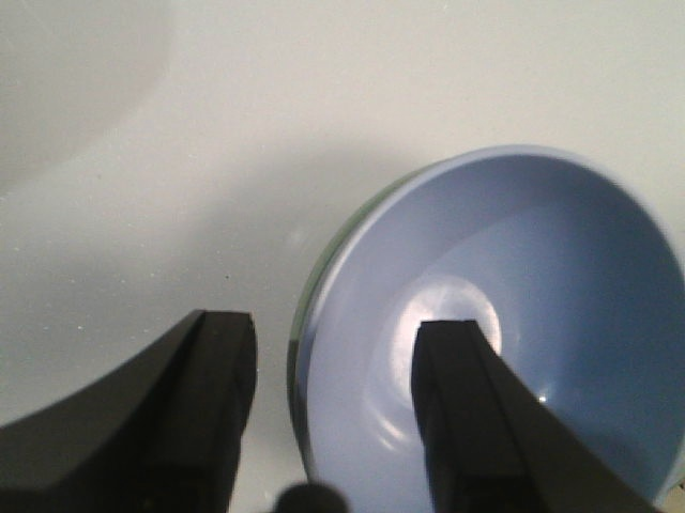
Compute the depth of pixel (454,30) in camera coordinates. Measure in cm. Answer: Approximately 22.2 centimetres.
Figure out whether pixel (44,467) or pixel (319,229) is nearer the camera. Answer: Should be pixel (44,467).
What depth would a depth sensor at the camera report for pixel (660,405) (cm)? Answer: The depth is 17.3 centimetres.
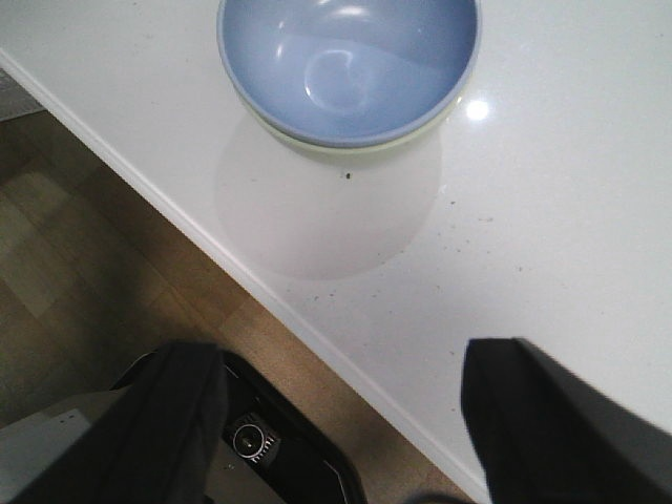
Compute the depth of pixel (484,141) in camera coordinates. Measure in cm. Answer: Approximately 32.5 centimetres.
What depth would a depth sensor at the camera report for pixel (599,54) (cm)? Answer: The depth is 33.9 centimetres.
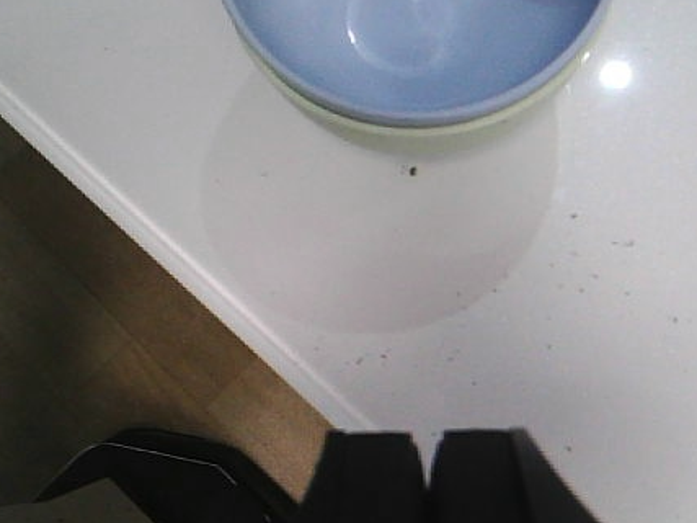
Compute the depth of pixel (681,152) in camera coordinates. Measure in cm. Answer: Approximately 31.3 centimetres.
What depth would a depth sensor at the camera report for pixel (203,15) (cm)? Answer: The depth is 35.9 centimetres.
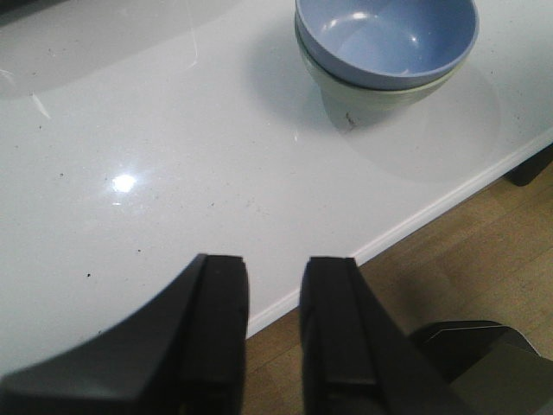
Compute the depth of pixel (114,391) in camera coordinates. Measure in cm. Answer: Approximately 5.9 centimetres.
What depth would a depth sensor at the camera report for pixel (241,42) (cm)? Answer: The depth is 39.2 centimetres.
